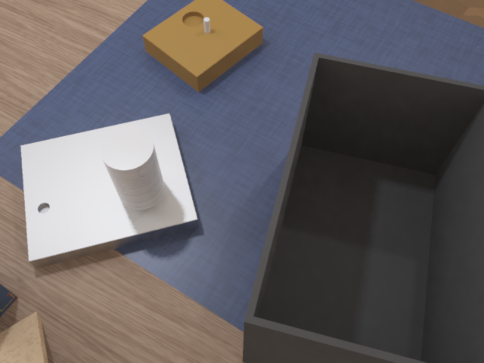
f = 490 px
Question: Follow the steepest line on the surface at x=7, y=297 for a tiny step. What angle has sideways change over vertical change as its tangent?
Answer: 0 deg

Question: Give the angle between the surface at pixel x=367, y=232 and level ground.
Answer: 0 deg

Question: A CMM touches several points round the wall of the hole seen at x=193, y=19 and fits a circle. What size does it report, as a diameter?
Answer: 1 inch

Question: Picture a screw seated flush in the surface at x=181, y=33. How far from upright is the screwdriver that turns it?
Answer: 0 deg

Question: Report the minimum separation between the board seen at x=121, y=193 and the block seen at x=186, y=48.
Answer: 2 inches

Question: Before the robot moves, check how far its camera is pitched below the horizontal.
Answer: 60 deg

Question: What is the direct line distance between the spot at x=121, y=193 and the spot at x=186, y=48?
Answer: 7 inches

